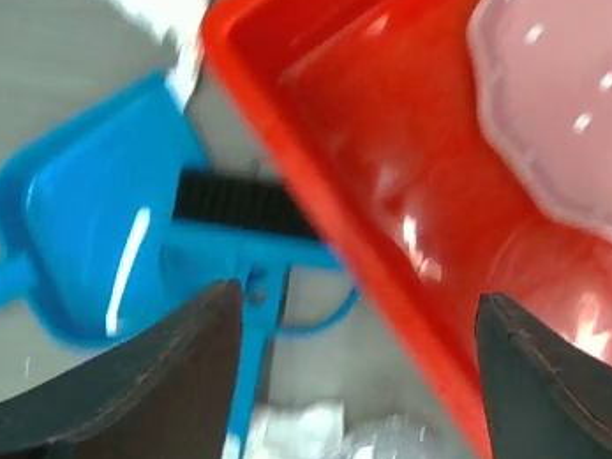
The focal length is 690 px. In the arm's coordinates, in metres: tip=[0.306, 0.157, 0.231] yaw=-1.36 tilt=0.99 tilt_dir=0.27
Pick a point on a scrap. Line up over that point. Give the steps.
Scrap: at (288, 436)
Spot straight below the gripper: (394, 294)
Gap right in the image ≈ -0.059 m
Gap up in the image ≈ -0.073 m
Image right, in the arm's axes = (cos(yaw), sin(yaw)) = (cos(-1.36), sin(-1.36)) = (0.209, -0.978)
Image up, in the arm's axes = (-sin(yaw), cos(yaw)) = (0.978, 0.209)
Move = gap right * image right + gap up * image up = -0.059 * (0.209, -0.978) + (-0.073) * (0.978, 0.209) = (-0.084, 0.042) m
New position = tip + move = (0.306, 0.157) + (-0.084, 0.042) = (0.222, 0.199) m
Length of the move = sqrt((-0.084)^2 + 0.042^2) = 0.094 m
Lined up before moving (within 0.02 m)? 0.094 >= 0.02, so no
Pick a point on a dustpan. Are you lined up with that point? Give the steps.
Dustpan: at (94, 235)
Spot straight below the gripper: (394, 294)
Gap right in the image ≈ -0.166 m
Gap up in the image ≈ 0.030 m
Image right, in the arm's axes = (cos(yaw), sin(yaw)) = (cos(-1.36), sin(-1.36)) = (0.209, -0.978)
Image up, in the arm's axes = (-sin(yaw), cos(yaw)) = (0.978, 0.209)
Move = gap right * image right + gap up * image up = -0.166 * (0.209, -0.978) + 0.030 * (0.978, 0.209) = (-0.005, 0.169) m
New position = tip + move = (0.306, 0.157) + (-0.005, 0.169) = (0.301, 0.326) m
Length of the move = sqrt((-0.005)^2 + 0.169^2) = 0.169 m
Lined up (within 0.02 m)? 0.169 >= 0.02, so no
